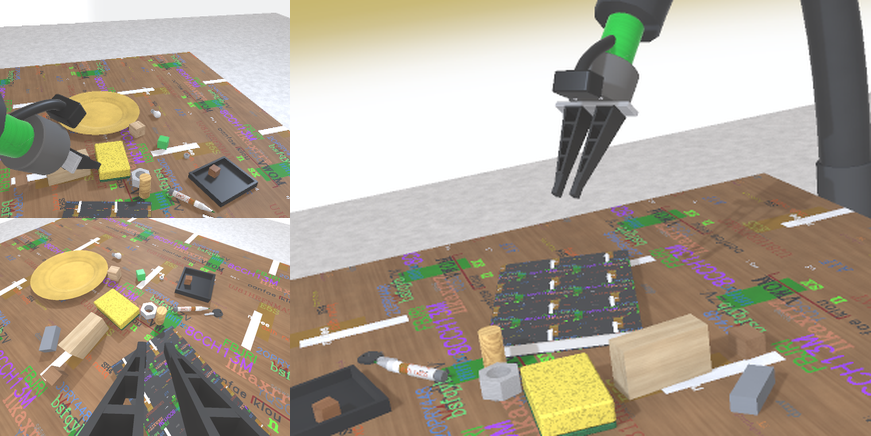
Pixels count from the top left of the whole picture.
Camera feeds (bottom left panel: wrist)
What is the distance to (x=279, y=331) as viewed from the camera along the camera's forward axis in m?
0.280

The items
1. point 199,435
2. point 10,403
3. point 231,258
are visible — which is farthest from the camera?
point 231,258

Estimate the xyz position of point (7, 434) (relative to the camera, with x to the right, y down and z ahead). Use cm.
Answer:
(-23.8, 18.6, 19.0)

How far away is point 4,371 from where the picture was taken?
0.775 ft

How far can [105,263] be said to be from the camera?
38.1cm

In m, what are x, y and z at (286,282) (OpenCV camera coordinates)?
(0.457, -0.143, 0.360)

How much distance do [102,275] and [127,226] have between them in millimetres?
369

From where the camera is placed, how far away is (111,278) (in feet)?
1.169

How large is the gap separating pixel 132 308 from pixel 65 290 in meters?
0.230

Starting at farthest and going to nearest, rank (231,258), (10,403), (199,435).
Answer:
(231,258), (10,403), (199,435)

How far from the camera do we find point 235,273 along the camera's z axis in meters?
0.381

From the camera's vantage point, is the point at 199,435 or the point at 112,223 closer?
the point at 199,435

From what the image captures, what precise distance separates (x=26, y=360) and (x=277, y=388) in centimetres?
53.4

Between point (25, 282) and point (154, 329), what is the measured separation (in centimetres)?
44.4

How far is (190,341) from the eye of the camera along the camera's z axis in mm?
268

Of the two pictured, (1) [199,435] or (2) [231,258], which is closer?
(1) [199,435]

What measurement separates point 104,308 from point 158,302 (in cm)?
15.1

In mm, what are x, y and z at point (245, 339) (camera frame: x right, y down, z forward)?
(243, 31, 270)

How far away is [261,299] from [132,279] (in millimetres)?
394

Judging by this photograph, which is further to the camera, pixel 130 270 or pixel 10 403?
pixel 130 270

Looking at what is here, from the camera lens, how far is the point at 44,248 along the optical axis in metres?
0.449

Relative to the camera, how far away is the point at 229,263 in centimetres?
40.6

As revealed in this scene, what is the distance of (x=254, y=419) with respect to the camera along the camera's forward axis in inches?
7.41
